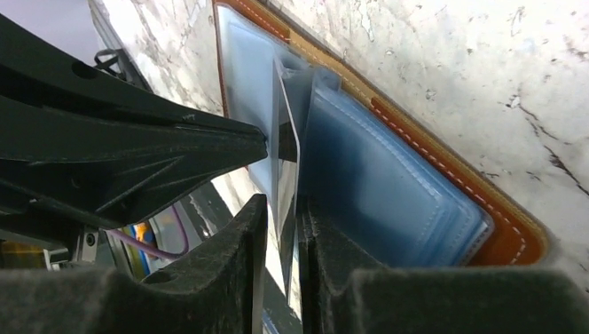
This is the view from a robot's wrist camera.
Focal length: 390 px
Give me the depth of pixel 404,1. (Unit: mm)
95
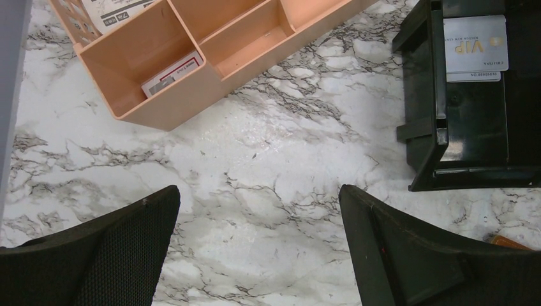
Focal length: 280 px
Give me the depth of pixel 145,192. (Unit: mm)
297
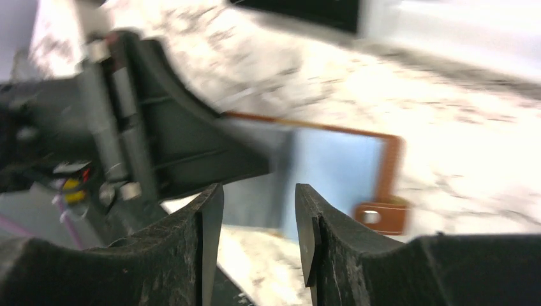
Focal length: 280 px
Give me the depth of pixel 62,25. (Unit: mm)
429
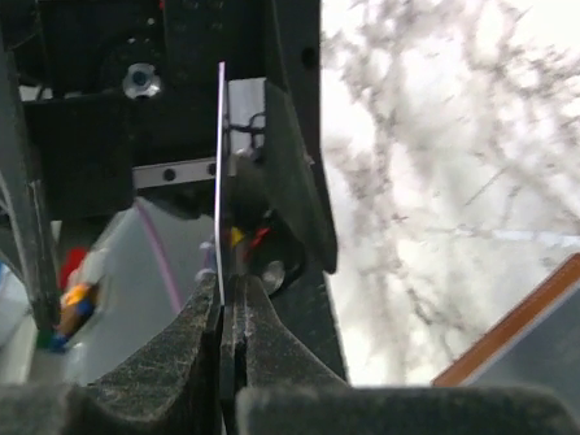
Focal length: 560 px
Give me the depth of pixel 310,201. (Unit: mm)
194
